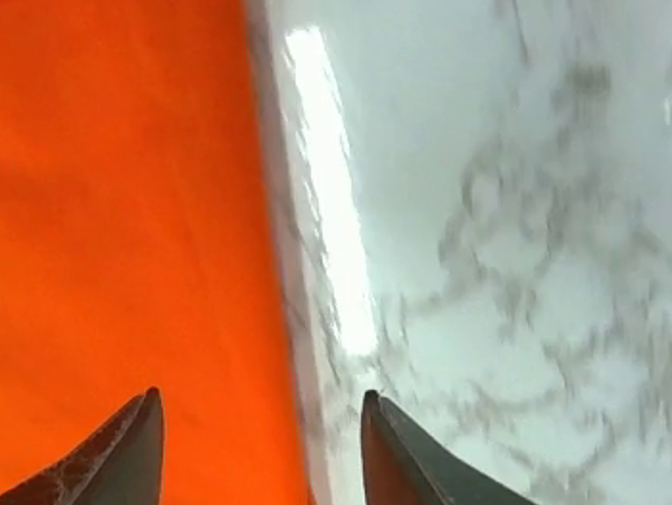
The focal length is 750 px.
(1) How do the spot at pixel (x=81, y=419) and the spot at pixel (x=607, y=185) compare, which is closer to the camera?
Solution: the spot at pixel (x=607, y=185)
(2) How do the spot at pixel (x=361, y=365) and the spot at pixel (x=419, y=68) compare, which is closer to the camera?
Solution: the spot at pixel (x=419, y=68)
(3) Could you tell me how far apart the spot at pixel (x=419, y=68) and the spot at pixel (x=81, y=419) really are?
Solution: approx. 6.0 inches
